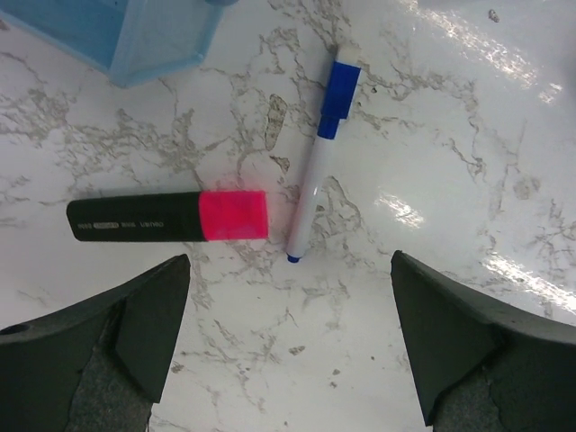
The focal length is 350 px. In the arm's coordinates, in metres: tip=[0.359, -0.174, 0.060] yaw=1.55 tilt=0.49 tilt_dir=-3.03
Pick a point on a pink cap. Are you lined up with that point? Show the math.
Pink cap: pixel (230, 215)
Where the gripper would land: (296, 218)
Error right in the image ≈ -0.032 m
Error up in the image ≈ 0.007 m
Image right, in the arm's axes = (cos(yaw), sin(yaw)) = (cos(1.55), sin(1.55)) = (0.021, 1.000)
Image up, in the arm's axes = (-sin(yaw), cos(yaw)) = (-1.000, 0.021)
Move = error right × image right + error up × image up = -0.032 × (0.021, 1.000) + 0.007 × (-1.000, 0.021) = (-0.008, -0.032) m
Target = tip + move = (0.359, -0.174) + (-0.008, -0.032) = (0.351, -0.206) m
Length of the move = √((-0.008)² + (-0.032)²) = 0.033 m
Lined up (within 0.02 m)? 0.033 ≥ 0.02, so no
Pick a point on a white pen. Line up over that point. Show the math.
White pen: pixel (345, 76)
Where the gripper would land: (296, 218)
Error right in the image ≈ 0.021 m
Error up in the image ≈ 0.072 m
Image right, in the arm's axes = (cos(yaw), sin(yaw)) = (cos(1.55), sin(1.55)) = (0.021, 1.000)
Image up, in the arm's axes = (-sin(yaw), cos(yaw)) = (-1.000, 0.021)
Move = error right × image right + error up × image up = 0.021 × (0.021, 1.000) + 0.072 × (-1.000, 0.021) = (-0.072, 0.023) m
Target = tip + move = (0.359, -0.174) + (-0.072, 0.023) = (0.287, -0.151) m
Length of the move = √((-0.072)² + 0.023²) = 0.076 m
Lined up before the move (within 0.02 m)? 0.076 ≥ 0.02, so no
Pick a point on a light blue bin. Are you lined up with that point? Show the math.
Light blue bin: pixel (137, 40)
Where the gripper would land: (296, 218)
Error right in the image ≈ -0.037 m
Error up in the image ≈ 0.082 m
Image right, in the arm's axes = (cos(yaw), sin(yaw)) = (cos(1.55), sin(1.55)) = (0.021, 1.000)
Image up, in the arm's axes = (-sin(yaw), cos(yaw)) = (-1.000, 0.021)
Move = error right × image right + error up × image up = -0.037 × (0.021, 1.000) + 0.082 × (-1.000, 0.021) = (-0.083, -0.035) m
Target = tip + move = (0.359, -0.174) + (-0.083, -0.035) = (0.276, -0.209) m
Length of the move = √((-0.083)² + (-0.035)²) = 0.090 m
Lined up (within 0.02 m)? 0.090 ≥ 0.02, so no
